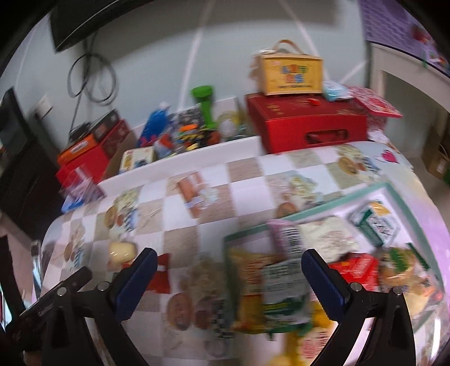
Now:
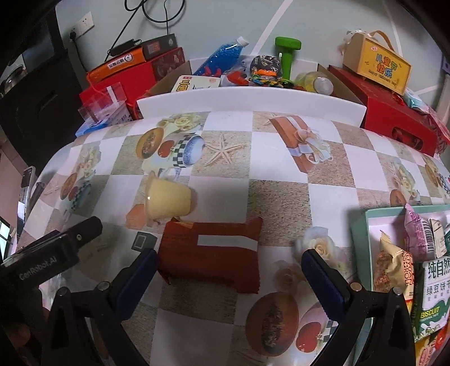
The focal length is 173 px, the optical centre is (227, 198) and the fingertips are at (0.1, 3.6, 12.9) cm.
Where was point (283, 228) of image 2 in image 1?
[182, 256]
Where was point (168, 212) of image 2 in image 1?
[124, 258]
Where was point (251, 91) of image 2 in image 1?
[164, 163]
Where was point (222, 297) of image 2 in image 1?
[153, 298]
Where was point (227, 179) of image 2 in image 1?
[152, 234]
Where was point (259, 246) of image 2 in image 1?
[168, 269]
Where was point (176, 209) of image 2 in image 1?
[127, 256]
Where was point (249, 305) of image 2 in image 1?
[166, 301]
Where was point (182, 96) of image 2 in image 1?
[124, 177]
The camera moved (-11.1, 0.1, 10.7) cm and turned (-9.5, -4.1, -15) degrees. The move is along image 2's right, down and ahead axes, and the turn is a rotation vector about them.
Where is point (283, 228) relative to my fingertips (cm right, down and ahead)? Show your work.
Same point in image 1: (182, 256)
Lens distortion: too large to triangulate
Depth by eye: about 14.0 cm
Right of the camera: about 4.7 cm
Down from the camera: about 2.5 cm
From the fingertips = (right, down, depth) - fingertips = (4.7, 2.5, 14.0) - (0.1, 3.6, 12.9) = (4.6, -1.1, 1.1) cm
Between the fingers? maybe
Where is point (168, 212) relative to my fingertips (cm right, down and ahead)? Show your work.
Same point in image 1: (124, 258)
Lens distortion: too large to triangulate
Depth by eye: about 14.0 cm
Right of the camera: about -5.0 cm
Down from the camera: about 1.2 cm
From the fingertips = (right, down, depth) - fingertips = (-5.0, 1.2, 14.0) - (0.1, 3.6, 12.9) = (-5.1, -2.4, 1.1) cm
Between the fingers? no
